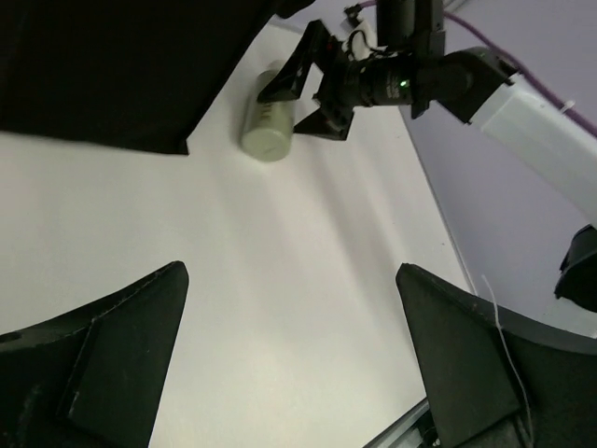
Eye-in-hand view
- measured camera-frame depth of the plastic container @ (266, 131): 48.1 cm
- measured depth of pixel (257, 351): 43.1 cm
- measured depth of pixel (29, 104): 32.5 cm
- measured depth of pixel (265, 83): 51.6 cm
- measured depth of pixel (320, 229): 55.8 cm
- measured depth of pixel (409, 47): 39.4 cm
